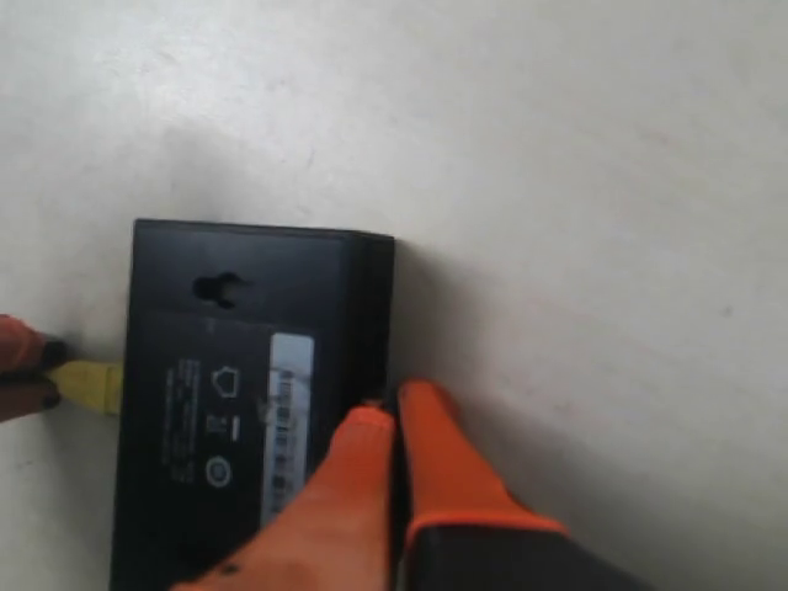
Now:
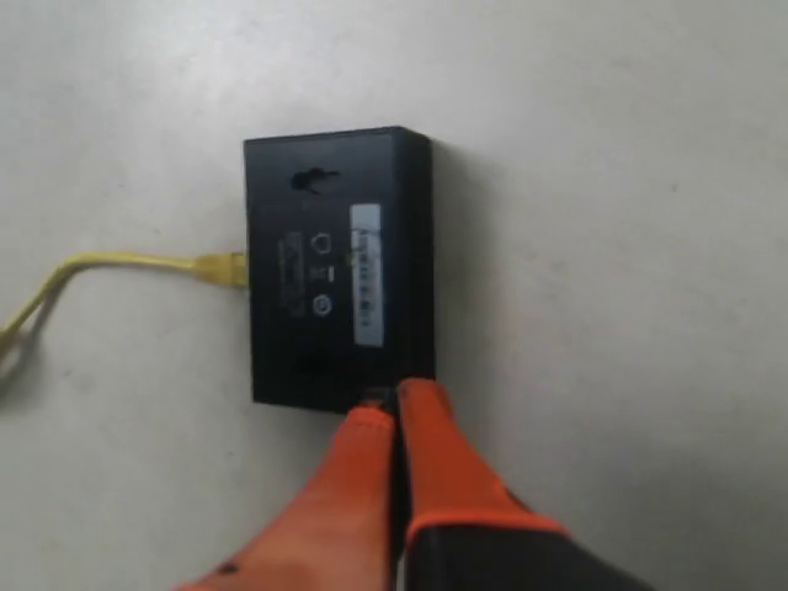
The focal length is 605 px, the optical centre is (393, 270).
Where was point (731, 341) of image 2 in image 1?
out of view
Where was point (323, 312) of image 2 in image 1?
[218, 482]
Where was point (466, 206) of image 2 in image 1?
[437, 333]
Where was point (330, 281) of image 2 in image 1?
[233, 439]
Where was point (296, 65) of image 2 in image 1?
[218, 116]
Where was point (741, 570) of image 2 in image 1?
out of view
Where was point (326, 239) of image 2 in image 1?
[234, 377]
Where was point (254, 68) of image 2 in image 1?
[163, 113]
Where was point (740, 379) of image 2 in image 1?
out of view
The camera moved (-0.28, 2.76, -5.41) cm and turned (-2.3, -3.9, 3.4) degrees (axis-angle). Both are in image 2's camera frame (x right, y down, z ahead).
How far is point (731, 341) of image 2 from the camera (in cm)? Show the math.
Match in image 1: out of view, so can't triangulate
Depth ≈ 15.9 cm
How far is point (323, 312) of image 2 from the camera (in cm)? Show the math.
Match in image 1: (218, 482)
Lens distortion: small
Corrected for the turn = (218, 482) rotated by (2.3, 3.9, -3.4) degrees = (276, 460)
Parallax in y = 460 - 312 = 148 px
Pixels from centre = 460 - 270 = 190 px
Depth = (focal length * move down - pixels from centre * move ahead) / parallax = (605 * 2.76 - 190 * (-5.41)) / 148 = (1669.8 - (-1027.9)) / 148 = 2697.7 / 148 = 18.2 cm
